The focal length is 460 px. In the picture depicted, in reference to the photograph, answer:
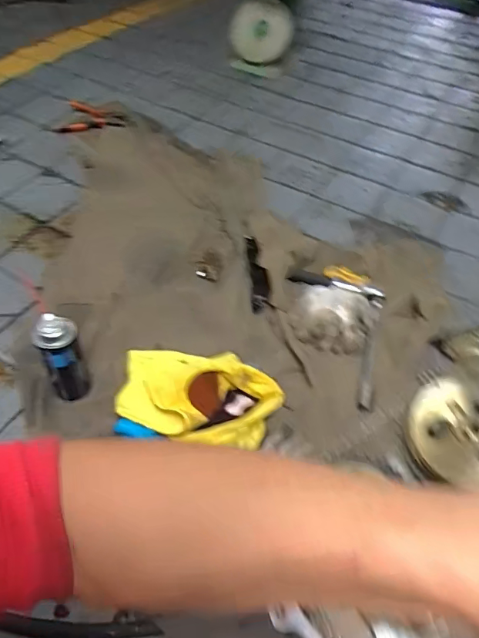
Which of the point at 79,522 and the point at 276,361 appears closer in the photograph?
the point at 79,522

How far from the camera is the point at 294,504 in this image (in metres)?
0.210

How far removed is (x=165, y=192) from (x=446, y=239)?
65.6 centimetres

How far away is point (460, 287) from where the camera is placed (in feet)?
3.160

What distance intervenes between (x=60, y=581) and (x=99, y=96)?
1293 mm

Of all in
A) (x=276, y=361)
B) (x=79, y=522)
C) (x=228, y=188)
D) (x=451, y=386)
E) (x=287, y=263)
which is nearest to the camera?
(x=79, y=522)

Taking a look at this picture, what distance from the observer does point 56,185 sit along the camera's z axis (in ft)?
3.379

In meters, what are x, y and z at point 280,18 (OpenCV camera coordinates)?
(0.121, -0.887, 1.358)

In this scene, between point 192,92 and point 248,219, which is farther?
point 192,92

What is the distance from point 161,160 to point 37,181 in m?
0.284

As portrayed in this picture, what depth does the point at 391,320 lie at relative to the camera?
86.4 cm

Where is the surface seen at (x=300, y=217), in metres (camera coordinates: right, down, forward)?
(0.146, -0.242, 1.106)

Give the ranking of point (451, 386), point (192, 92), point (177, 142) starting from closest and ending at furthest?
point (451, 386), point (177, 142), point (192, 92)

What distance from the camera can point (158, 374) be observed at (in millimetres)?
708

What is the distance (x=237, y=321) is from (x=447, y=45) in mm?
1910

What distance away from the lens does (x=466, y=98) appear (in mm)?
1438

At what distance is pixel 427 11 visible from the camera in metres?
2.015

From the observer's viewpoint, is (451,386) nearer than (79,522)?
No

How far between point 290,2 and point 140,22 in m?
0.575

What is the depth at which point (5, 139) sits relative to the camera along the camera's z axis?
3.625ft

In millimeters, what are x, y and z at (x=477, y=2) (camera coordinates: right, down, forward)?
(1019, -1357, 1995)

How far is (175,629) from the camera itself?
2.089 ft

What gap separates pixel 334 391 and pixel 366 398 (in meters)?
0.052
